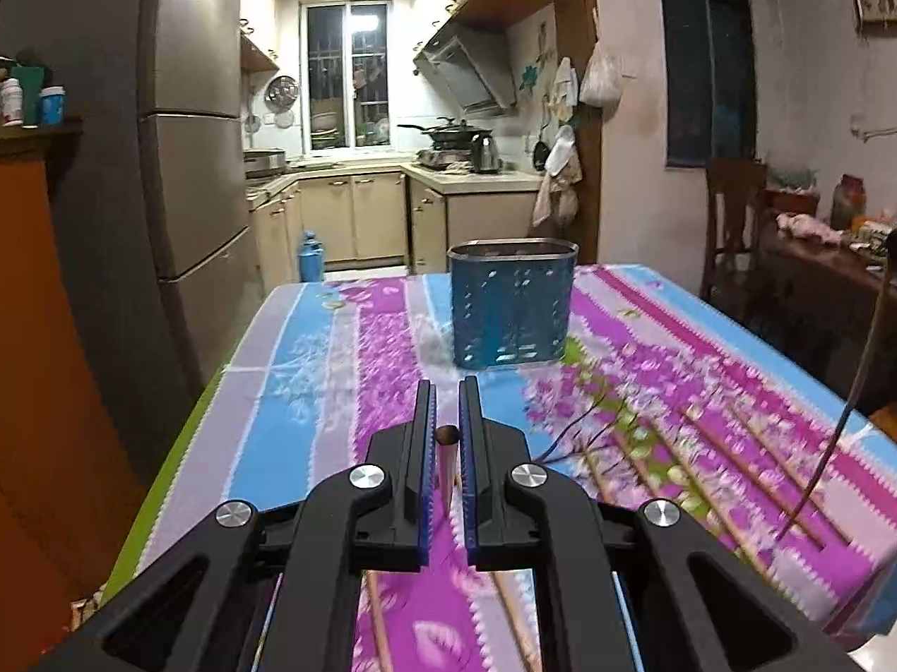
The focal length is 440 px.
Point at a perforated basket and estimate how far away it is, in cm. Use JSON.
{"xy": [510, 303], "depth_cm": 50.7}
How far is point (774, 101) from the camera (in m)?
1.804
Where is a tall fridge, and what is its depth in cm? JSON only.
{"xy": [133, 42], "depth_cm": 63.5}
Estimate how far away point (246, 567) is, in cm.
5.6
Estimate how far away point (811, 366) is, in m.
1.374
